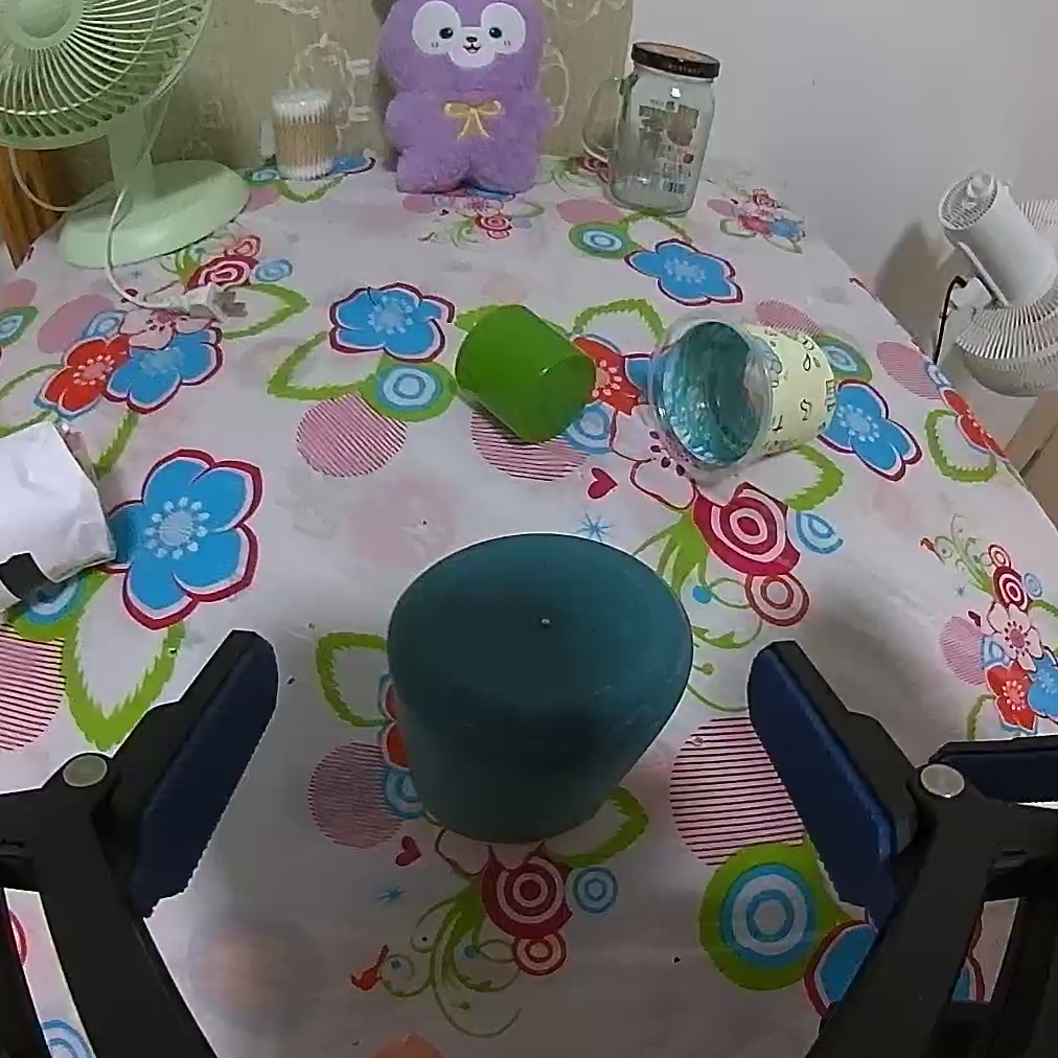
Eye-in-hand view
the teal cup near <538, 685> distance to camera	0.114 meters
the green cup near <524, 373> real width	0.066 meters
real distance the green cup near <524, 373> to the teal cup near <538, 685>	0.183 meters
sensor-to-green cup near <524, 373> distance	0.279 meters
the desk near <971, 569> observed depth	0.272 meters
